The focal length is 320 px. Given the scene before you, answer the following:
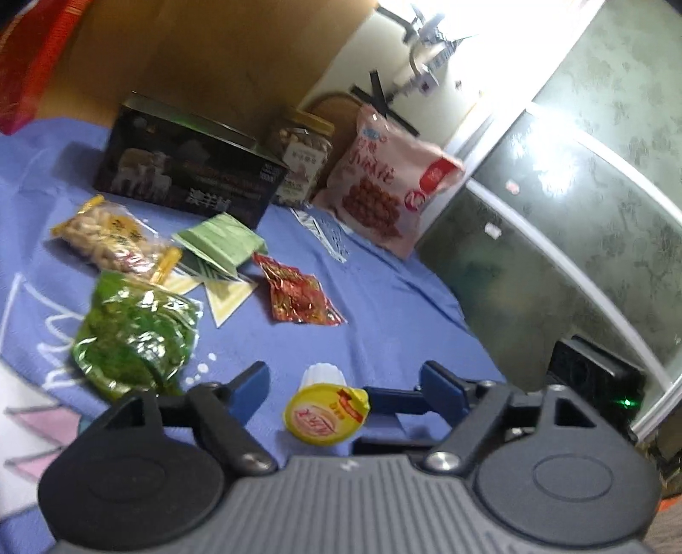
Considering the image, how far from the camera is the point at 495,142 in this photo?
0.674 metres

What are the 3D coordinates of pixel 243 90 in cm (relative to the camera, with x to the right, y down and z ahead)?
(-17.2, -32.9, 41.9)

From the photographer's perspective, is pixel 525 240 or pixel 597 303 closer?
pixel 597 303

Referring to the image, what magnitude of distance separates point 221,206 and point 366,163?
330mm

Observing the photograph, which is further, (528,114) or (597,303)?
(528,114)

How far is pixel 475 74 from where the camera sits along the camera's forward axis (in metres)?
0.621

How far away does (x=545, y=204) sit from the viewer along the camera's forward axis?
598 millimetres

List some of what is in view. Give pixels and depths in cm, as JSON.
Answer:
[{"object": "pale green packet", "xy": [221, 243], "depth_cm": 25.5}, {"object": "pink snack bag", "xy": [383, 188], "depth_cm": 56.5}, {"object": "green pouch", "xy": [134, 337], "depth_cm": 13.5}, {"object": "gold-lidded jar", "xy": [300, 158], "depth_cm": 46.5}, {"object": "blue cloth-covered table", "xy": [383, 298], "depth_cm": 42.7}, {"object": "red foil packet", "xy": [300, 294], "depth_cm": 28.6}]

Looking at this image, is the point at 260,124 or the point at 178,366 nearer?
the point at 178,366

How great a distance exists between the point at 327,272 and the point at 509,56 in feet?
2.644

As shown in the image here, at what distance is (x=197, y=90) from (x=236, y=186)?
239mm

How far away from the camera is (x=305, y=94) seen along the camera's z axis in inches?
18.81

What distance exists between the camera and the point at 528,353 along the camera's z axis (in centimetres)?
60.6

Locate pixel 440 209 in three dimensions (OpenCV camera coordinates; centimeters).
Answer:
(23.2, -21.0, 76.5)

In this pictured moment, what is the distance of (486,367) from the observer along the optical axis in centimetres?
50.5

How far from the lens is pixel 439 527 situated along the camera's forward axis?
1.61 inches

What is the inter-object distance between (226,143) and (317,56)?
0.302 meters

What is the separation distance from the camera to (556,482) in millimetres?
45
